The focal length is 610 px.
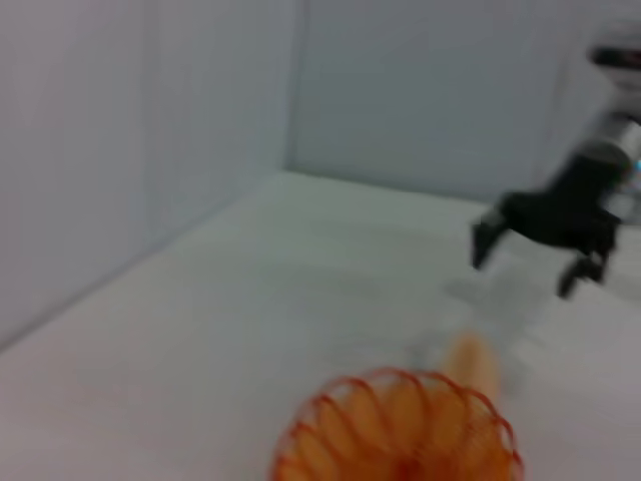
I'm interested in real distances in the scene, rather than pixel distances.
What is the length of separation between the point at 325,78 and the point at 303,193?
8.12 inches

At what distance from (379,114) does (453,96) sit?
0.121 m

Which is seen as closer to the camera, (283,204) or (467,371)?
(467,371)

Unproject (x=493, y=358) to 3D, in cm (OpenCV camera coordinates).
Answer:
(16.3, 10.5, 55.9)

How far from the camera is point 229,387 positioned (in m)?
0.503

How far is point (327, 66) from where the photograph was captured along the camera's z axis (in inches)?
39.67

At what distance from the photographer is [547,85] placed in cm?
92.7

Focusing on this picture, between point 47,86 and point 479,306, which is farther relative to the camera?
point 479,306

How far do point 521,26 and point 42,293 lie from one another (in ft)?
2.456

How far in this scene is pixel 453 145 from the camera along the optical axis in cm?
99.4

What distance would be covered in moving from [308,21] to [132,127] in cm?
46.7

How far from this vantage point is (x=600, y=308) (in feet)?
2.271

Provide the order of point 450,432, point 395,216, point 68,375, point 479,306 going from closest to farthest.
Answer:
point 450,432, point 68,375, point 479,306, point 395,216

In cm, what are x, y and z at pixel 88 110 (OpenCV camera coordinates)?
(-20.6, -12.1, 56.3)

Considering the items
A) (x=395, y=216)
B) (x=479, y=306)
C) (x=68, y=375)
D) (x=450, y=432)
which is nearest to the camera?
(x=450, y=432)

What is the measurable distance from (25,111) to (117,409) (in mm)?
247

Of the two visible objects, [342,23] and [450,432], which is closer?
[450,432]

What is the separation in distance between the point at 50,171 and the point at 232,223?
1.021 feet

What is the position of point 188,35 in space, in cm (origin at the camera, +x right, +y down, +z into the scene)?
(-14.0, -23.3, 68.9)

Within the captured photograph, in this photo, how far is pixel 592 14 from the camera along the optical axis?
88.1 cm

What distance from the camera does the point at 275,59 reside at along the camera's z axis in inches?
36.47

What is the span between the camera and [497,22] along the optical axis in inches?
36.06

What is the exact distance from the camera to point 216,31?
2.444 ft
